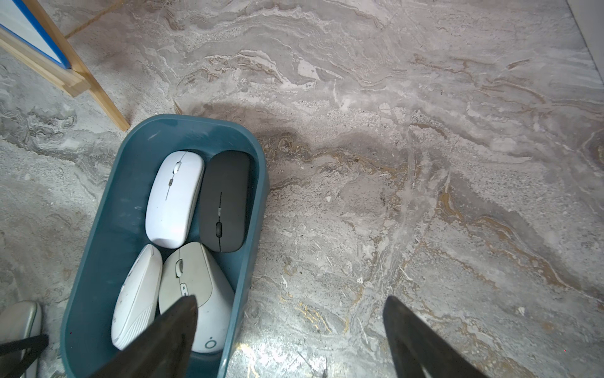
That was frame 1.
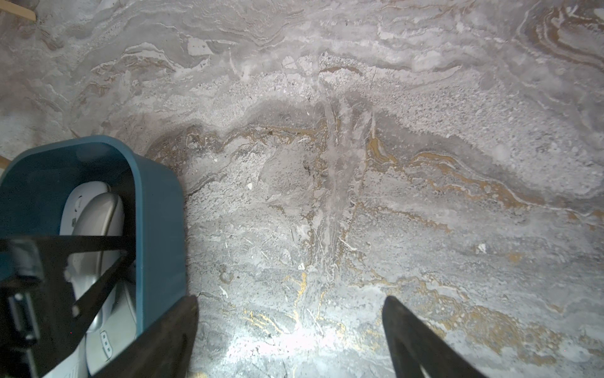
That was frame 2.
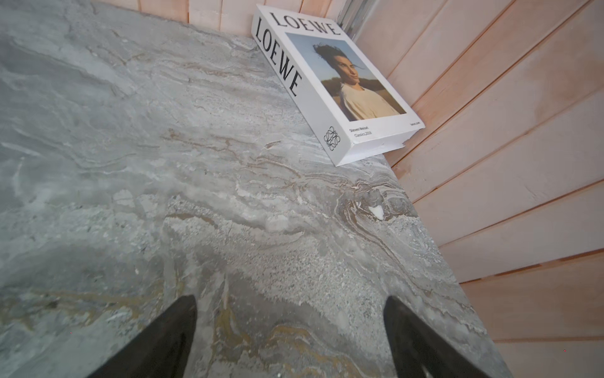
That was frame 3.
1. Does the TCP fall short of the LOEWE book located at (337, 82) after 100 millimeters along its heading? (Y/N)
Y.
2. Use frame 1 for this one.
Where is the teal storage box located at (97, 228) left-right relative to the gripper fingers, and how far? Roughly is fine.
Something like 195 millimeters left.
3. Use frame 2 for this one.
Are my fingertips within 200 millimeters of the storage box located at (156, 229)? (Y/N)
Y.
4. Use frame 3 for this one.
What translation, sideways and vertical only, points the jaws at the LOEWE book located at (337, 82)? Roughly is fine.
62 millimeters right and 77 millimeters up.
